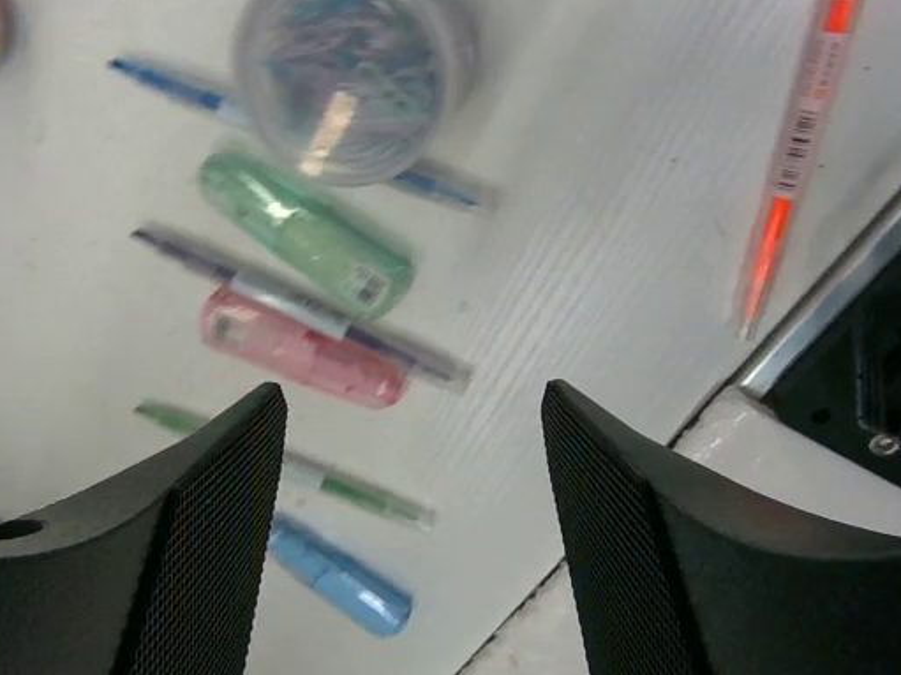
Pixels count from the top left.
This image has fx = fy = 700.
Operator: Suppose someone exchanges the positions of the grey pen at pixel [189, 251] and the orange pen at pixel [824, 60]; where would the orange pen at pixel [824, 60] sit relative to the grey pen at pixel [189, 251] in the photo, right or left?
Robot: left
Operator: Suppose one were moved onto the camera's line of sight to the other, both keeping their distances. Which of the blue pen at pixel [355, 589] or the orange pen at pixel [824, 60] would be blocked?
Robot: the blue pen
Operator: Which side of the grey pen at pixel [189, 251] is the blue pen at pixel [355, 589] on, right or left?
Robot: right
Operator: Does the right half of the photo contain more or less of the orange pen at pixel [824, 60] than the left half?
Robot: more
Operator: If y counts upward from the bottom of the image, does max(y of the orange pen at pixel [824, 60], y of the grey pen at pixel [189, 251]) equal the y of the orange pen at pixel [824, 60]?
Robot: yes
